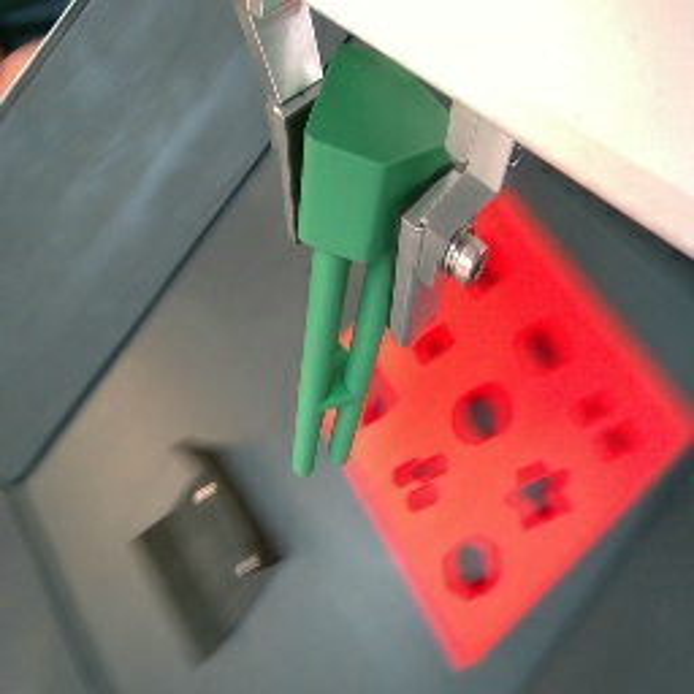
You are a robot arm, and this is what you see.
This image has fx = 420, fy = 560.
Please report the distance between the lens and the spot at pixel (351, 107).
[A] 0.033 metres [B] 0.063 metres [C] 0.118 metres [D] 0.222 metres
C

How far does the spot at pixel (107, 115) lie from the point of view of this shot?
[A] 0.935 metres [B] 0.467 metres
B

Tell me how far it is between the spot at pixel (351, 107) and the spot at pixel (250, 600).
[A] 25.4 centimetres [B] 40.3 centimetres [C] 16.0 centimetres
B

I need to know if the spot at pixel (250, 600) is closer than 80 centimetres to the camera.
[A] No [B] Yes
B

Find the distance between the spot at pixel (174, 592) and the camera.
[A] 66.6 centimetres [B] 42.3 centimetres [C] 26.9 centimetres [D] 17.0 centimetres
B

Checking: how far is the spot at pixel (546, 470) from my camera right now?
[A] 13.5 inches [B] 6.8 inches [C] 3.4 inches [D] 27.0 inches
A

